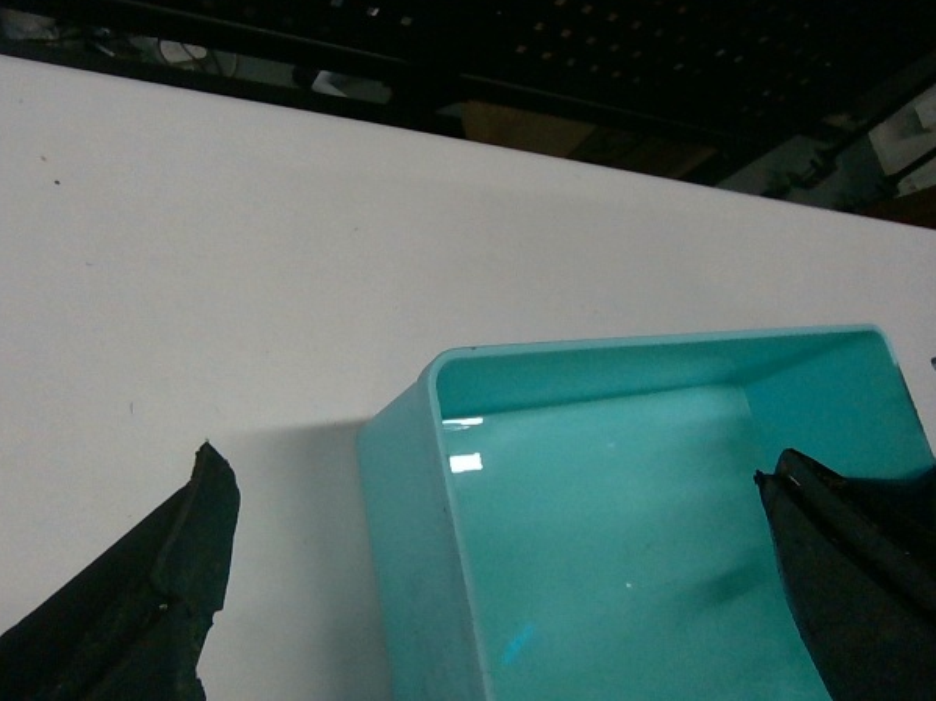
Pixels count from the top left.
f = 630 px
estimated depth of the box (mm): 340
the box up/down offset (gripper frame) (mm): 198 down
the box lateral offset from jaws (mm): 58 to the right
